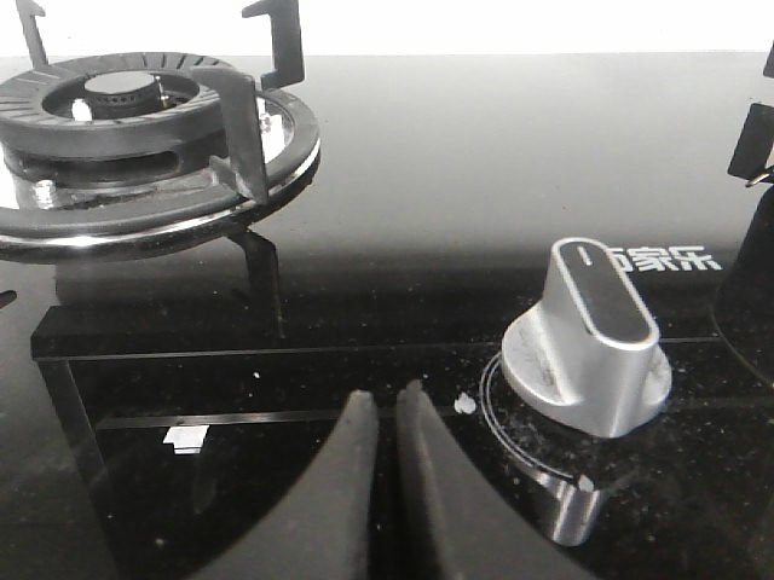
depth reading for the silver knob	14 cm
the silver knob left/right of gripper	Right
